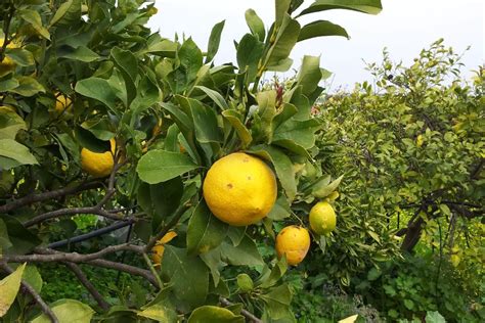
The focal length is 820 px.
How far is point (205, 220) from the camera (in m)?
0.918
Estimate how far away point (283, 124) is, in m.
0.895
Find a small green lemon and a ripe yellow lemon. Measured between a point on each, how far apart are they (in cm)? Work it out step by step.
Small green lemon: at (322, 218), depth ≈ 149.5 cm
Ripe yellow lemon: at (239, 189), depth ≈ 87.7 cm
Difference across the image ≈ 16.6 cm
Depth difference = 149.5 − 87.7 = 61.8 cm
Distance = √(difference across the image² + depth difference²) = √(16.6² + 61.8²) = 64.0 cm
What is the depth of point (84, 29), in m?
1.249
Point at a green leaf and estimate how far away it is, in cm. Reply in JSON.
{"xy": [163, 166], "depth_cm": 90.9}
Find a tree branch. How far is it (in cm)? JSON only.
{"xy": [72, 213], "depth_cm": 120.3}
